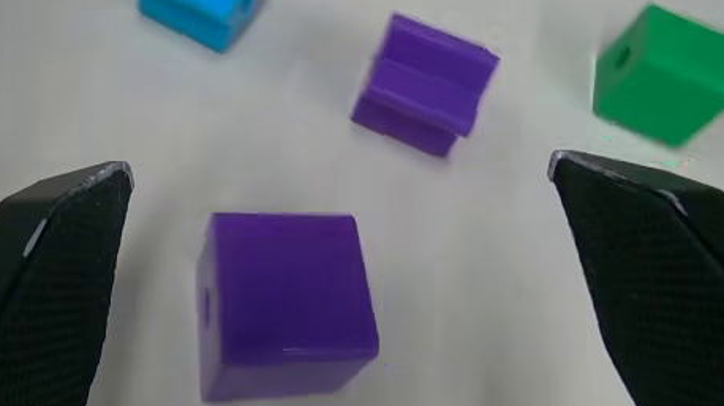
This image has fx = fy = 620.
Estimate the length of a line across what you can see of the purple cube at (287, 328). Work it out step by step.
True size ≈ 3.5 cm
Edges: (284, 213), (290, 395)
Size in pixels = √((290 - 284)² + (395 - 213)²) = 182 px
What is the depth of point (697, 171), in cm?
18.6
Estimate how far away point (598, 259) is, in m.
0.090
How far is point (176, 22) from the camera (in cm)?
17.8
